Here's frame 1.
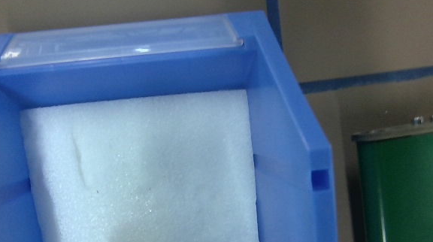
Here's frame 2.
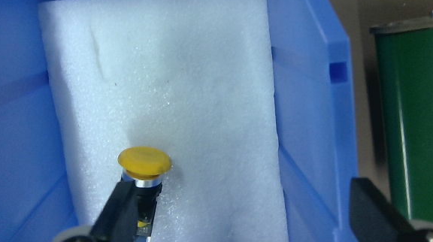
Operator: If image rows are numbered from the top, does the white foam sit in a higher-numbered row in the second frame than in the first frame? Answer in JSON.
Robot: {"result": "no"}
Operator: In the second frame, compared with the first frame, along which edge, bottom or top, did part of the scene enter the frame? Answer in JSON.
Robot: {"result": "bottom"}
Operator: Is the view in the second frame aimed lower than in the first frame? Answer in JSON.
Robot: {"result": "yes"}
